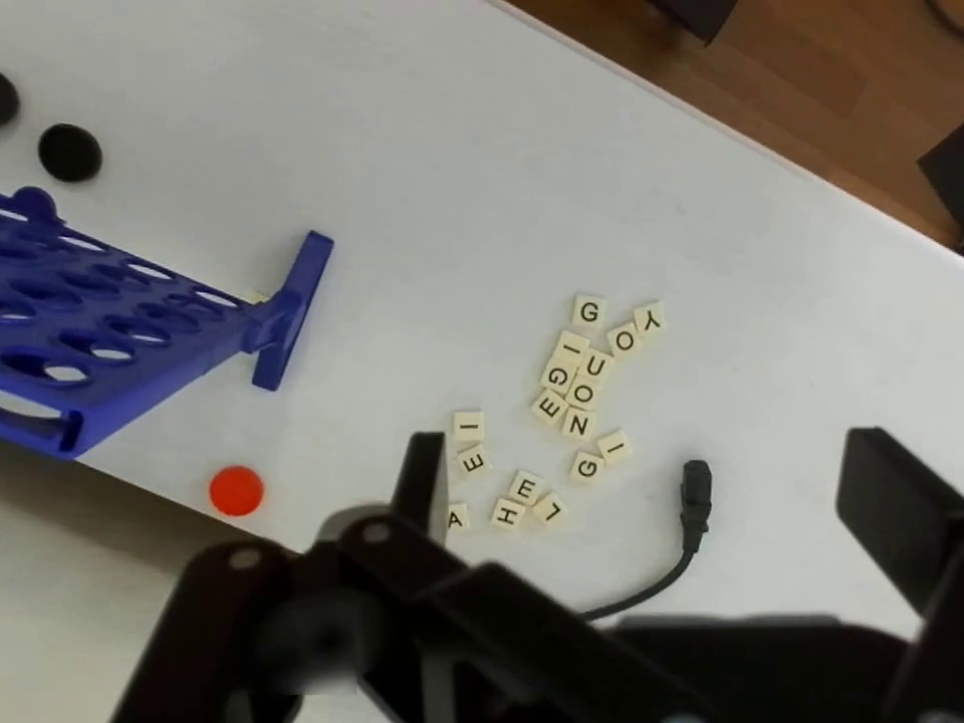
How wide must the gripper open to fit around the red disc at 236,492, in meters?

0.035 m wide.

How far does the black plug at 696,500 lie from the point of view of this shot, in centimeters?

Estimated at 46.8 cm.

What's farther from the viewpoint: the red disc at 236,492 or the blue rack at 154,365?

The red disc sits farther back.

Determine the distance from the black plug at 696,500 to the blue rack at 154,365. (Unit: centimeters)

It comes to 32.7 cm.

